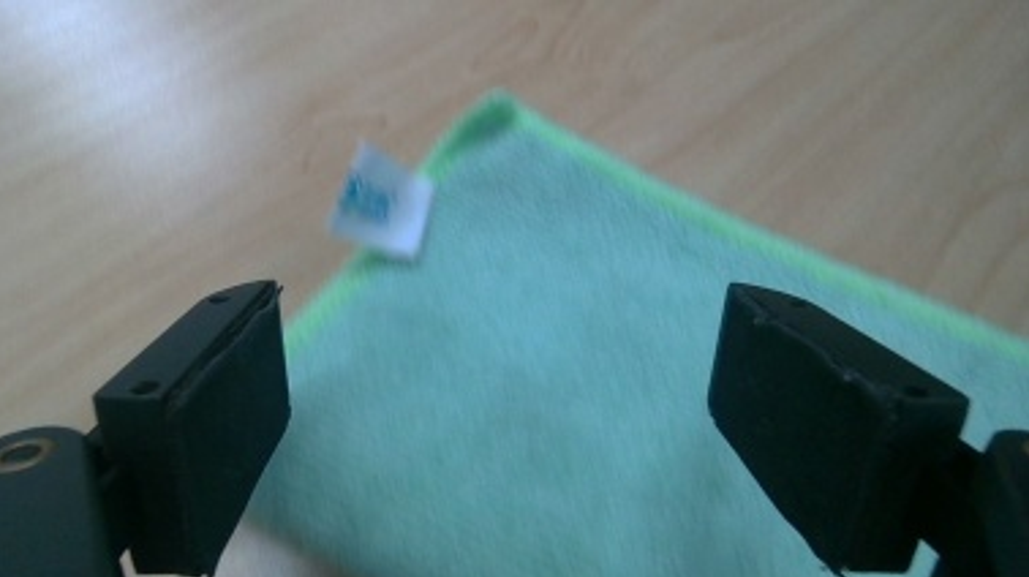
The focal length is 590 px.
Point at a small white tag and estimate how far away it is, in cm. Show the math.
Location: (379, 210)
Edge pixels: (343, 185), (426, 218)
Size in pixels = sqrt((426 - 343)^2 + (218 - 185)^2) = 89 px
Physical size: about 2.7 cm
Distance from the camera = focal length * physical size / size in pixels = 590 * 2.7 / 89 = 17.9 cm
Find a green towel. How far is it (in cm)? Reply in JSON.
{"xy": [507, 477], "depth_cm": 13.1}
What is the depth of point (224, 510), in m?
0.080
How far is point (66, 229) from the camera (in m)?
0.159
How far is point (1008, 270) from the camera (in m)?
0.167
